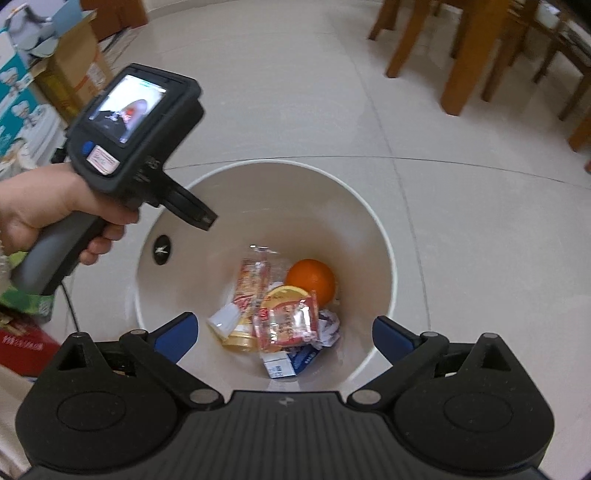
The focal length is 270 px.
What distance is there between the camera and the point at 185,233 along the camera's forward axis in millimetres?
293

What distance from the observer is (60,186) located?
0.124 meters

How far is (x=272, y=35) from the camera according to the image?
861 mm

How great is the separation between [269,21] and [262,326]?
1294 mm

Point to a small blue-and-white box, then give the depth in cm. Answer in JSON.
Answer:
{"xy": [296, 360], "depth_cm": 34.8}

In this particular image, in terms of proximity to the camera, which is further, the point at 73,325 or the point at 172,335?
the point at 73,325

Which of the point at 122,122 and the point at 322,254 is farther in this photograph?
the point at 322,254

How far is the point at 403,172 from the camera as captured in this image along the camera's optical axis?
1.873 ft

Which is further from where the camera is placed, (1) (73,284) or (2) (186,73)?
(2) (186,73)

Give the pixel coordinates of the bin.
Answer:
[384,236]

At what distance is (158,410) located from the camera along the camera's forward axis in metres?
0.048

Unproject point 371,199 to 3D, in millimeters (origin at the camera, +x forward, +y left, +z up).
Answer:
(546, -179, 105)

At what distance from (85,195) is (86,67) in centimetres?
85.5

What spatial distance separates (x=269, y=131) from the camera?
0.628 metres

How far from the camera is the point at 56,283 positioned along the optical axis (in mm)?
146

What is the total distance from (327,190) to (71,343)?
0.828ft

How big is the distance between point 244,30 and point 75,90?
2.460 ft

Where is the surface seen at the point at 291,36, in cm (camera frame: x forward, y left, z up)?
(85.2, -2.8, 85.0)

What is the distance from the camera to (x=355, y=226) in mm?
276

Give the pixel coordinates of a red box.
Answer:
[22, 351]

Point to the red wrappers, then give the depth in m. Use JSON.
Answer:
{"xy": [288, 325], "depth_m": 0.334}
